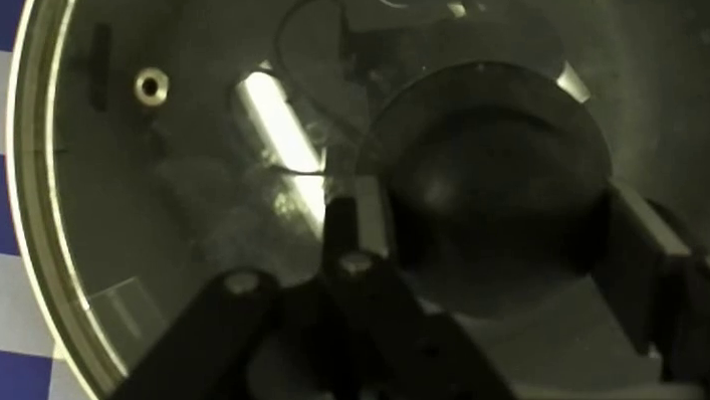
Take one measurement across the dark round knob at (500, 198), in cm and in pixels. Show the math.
Actual span: about 5.5 cm
Endpoints: (452, 68), (538, 301)
Span in pixels = sqrt((538 - 452)^2 + (301 - 68)^2) = 248 px
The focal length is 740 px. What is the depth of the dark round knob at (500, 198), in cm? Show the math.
Distance from the camera = focal length * actual span / span in pixels = 740 * 5.5 / 248 = 16.4 cm
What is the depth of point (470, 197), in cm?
15.2
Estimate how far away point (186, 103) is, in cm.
21.2
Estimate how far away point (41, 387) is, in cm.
32.9
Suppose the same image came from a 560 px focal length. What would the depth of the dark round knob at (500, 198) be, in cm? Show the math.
Distance from the camera = focal length * actual span / span in pixels = 560 * 5.5 / 248 = 12.4 cm
